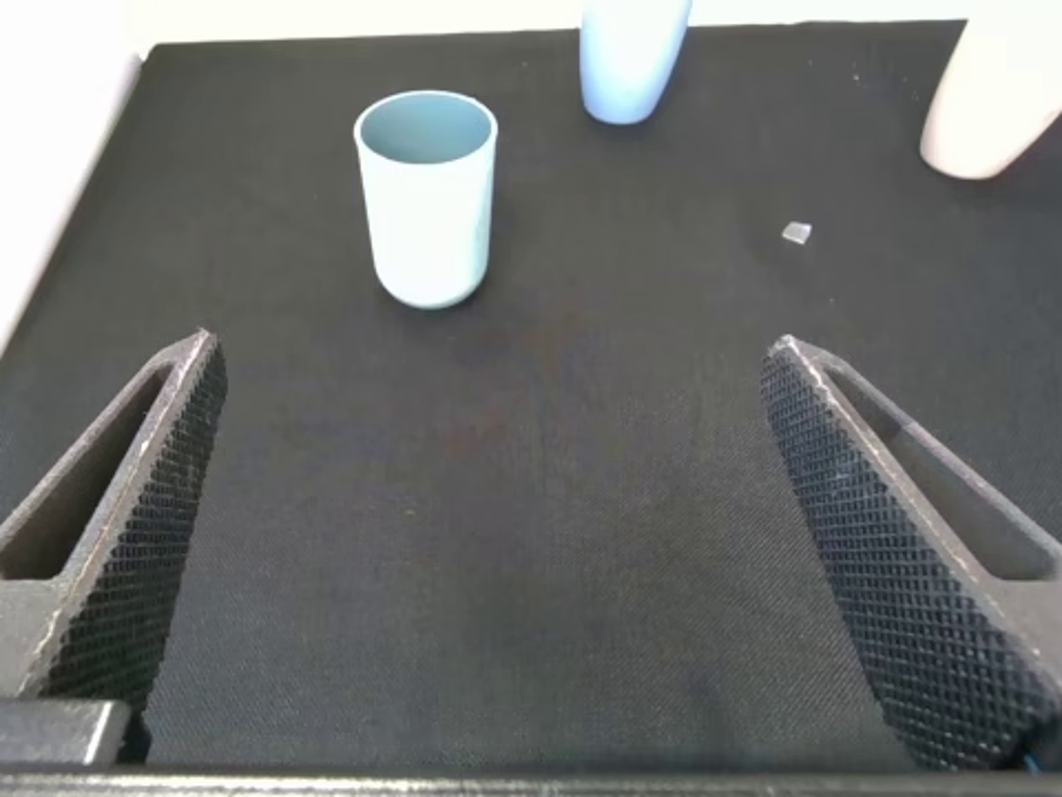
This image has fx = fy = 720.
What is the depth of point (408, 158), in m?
0.389
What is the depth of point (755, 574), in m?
0.300
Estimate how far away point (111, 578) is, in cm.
8.0
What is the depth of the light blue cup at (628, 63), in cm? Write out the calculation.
True size ≈ 6.6 cm
Endpoints: (580, 63), (675, 63)
Apparent size = 675 − 580 = 95 px
Depth = focal length × true size ÷ apparent size = 720 × 6.6 ÷ 95 = 50.0 cm
